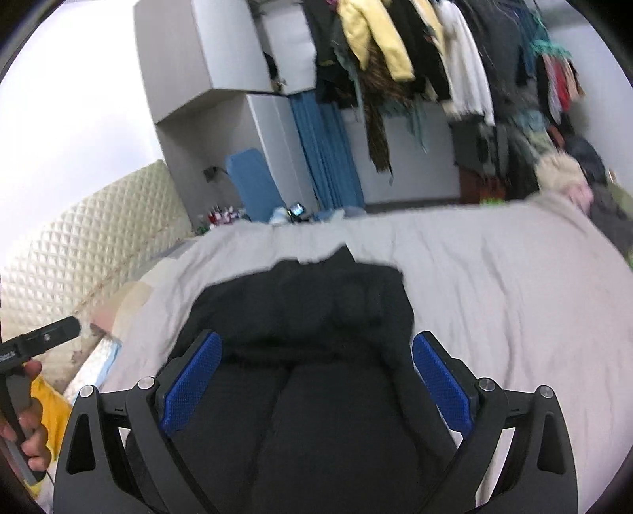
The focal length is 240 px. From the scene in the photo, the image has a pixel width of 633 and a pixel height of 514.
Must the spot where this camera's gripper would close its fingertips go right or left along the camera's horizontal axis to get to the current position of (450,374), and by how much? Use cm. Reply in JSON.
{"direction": "right", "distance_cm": 5.0}

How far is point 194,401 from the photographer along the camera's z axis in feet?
0.253

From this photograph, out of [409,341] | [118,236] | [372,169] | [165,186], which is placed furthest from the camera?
[372,169]

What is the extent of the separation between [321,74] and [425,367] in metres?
1.844

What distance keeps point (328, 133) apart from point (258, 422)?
214.4cm

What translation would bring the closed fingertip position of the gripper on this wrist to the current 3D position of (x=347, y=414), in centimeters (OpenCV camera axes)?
(4.4, 17.2, 16.1)

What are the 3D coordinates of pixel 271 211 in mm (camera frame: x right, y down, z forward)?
(-248, -302, 1354)

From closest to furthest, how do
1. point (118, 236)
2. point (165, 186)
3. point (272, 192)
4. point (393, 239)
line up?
point (393, 239) < point (118, 236) < point (165, 186) < point (272, 192)

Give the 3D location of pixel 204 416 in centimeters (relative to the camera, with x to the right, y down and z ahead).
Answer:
(-18.6, 25.7, 32.4)

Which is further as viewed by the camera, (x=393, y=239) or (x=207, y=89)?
(x=207, y=89)

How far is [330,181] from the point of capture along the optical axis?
84.56 inches

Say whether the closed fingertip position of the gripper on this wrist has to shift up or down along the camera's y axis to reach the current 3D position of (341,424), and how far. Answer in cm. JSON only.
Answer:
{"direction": "down", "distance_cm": 17.9}

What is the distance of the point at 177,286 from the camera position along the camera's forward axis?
28.46 inches

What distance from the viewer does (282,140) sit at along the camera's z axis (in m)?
1.611

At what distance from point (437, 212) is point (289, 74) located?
1749 mm

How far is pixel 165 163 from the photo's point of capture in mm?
1126

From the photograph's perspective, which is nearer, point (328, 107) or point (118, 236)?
point (118, 236)

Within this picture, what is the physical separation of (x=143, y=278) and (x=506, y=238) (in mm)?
1274

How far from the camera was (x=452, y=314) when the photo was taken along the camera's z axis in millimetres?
429

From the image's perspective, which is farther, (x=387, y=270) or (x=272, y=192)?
(x=272, y=192)

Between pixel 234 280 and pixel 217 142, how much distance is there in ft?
4.323

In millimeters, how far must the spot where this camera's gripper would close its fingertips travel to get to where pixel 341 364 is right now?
281

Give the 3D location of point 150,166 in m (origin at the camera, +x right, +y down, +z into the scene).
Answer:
(-0.877, -0.523, 1.004)

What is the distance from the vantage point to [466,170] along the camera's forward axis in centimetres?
167.7

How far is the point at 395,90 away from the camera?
92.2 cm

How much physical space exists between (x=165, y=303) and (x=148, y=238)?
0.547 meters

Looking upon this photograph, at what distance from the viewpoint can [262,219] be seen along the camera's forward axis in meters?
1.283
